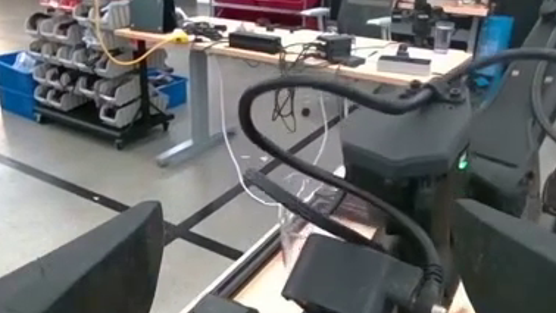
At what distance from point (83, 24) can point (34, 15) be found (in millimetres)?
636

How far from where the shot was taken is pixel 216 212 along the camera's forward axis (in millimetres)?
2419

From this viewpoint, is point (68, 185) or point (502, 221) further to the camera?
point (68, 185)

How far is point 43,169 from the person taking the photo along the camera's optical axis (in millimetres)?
2737

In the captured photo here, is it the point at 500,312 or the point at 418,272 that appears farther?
the point at 418,272

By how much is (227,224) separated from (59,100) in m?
1.684

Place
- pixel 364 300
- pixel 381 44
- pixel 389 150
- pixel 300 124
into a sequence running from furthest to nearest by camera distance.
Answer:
1. pixel 300 124
2. pixel 381 44
3. pixel 389 150
4. pixel 364 300

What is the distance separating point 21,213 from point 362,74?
1.758 meters

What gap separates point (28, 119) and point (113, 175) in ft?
3.913

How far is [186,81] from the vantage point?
11.910 ft

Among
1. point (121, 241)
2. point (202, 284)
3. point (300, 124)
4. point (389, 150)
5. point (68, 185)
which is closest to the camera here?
point (121, 241)

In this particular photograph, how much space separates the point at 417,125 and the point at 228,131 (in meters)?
3.187

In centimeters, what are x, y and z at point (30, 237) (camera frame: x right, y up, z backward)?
(-113.2, -36.9, -215.0)

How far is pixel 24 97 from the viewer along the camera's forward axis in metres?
3.383

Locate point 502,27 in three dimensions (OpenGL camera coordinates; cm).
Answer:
(176.2, 101.9, -373.1)

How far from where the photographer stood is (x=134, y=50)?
2.816 m

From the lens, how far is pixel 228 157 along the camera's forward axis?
2998 mm

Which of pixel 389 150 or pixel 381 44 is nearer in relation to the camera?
pixel 389 150

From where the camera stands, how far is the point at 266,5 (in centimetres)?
490.0

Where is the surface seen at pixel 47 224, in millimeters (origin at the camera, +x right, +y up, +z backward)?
(-1095, -321, -2242)

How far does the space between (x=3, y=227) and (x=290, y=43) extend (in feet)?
5.302

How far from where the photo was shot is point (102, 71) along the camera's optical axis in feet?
9.372

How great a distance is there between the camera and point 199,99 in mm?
2974
